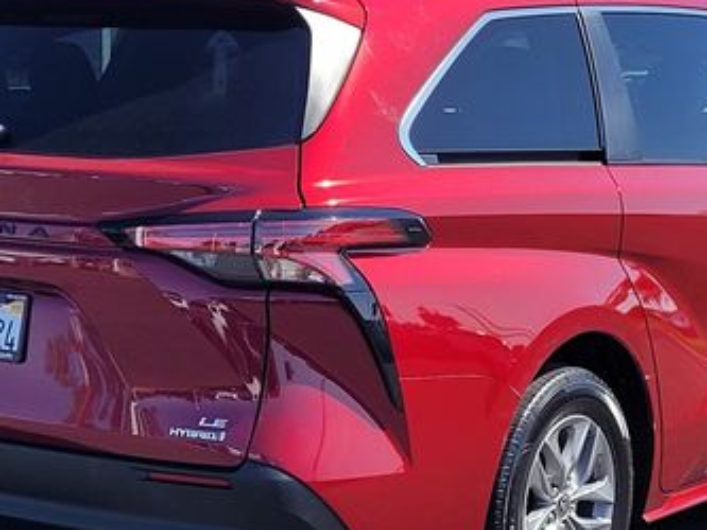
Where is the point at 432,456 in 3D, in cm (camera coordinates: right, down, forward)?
(19, 47, 409)

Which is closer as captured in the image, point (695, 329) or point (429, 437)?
point (429, 437)

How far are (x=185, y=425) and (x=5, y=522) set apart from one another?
574mm

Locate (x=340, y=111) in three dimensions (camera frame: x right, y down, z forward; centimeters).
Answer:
(-3, -37, 407)

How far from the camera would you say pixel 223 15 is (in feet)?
13.8

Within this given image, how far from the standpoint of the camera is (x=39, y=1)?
176 inches

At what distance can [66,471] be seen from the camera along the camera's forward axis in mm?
4062

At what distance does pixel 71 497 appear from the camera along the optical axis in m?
4.07

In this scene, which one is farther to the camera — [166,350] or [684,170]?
[684,170]

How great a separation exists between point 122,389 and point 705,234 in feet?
6.48

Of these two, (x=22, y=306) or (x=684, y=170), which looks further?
(x=684, y=170)

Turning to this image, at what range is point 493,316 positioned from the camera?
4221mm

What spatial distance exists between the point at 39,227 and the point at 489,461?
1.26 metres

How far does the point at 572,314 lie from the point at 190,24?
125cm

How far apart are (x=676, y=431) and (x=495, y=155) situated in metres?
1.12

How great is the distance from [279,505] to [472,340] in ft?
2.16

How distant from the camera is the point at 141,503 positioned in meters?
3.98

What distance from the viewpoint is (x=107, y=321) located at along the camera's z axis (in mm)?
4020

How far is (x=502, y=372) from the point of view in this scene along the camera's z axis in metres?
4.24

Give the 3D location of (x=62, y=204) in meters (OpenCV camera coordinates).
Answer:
(-0.70, -0.14, 4.08)

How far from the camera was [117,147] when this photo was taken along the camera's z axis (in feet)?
13.5
